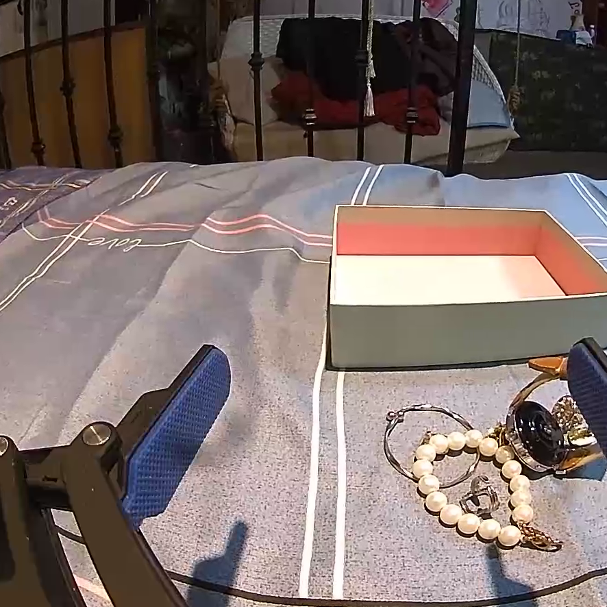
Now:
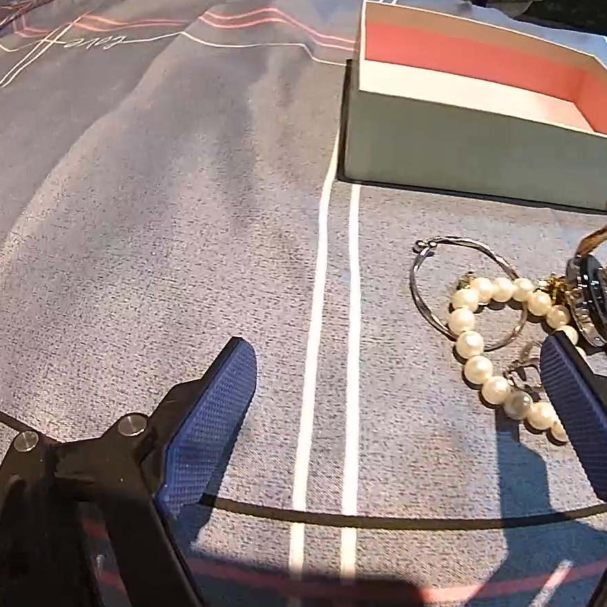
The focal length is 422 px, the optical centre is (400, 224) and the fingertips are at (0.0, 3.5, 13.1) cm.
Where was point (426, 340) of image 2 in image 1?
[396, 484]
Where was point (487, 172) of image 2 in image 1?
[449, 348]
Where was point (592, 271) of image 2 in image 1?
[531, 415]
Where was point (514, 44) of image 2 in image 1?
[473, 219]
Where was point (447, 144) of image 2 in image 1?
[408, 335]
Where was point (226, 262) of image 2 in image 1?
[246, 439]
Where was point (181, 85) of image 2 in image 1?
[195, 295]
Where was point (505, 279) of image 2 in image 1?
[459, 432]
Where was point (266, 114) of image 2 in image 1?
[266, 320]
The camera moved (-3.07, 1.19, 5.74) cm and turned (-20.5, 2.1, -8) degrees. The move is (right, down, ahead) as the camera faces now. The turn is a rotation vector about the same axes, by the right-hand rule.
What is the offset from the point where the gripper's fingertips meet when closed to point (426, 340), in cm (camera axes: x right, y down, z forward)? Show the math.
Match in image 1: (396, 484)
Lens distortion: too large to triangulate
Estimated depth: about 14.6 cm
Right of the camera = (x - centre x) * depth / focal length = (426 - 400) * 14.6 / 422 = 0.9 cm
Down from the camera = (y - centre y) * depth / focal length = (340 - 224) * 14.6 / 422 = 4.0 cm
From the fingertips = (right, down, depth) - fingertips = (0.9, 4.0, 14.6) - (0.0, 3.5, 13.1) = (0.9, 0.5, 1.5) cm
Would the fingertips close on that exact spot? maybe
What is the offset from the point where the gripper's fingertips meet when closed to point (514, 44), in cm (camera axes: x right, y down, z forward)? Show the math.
Match in image 1: (473, 219)
Lens distortion: too large to triangulate
Estimated depth: about 30.2 cm
Right of the camera: about 9.0 cm
Down from the camera: about -14.2 cm
From the fingertips = (right, down, depth) - fingertips = (9.0, -14.2, 30.2) - (0.0, 3.5, 13.1) = (9.0, -17.7, 17.1) cm
Would the fingertips close on that exact spot? no
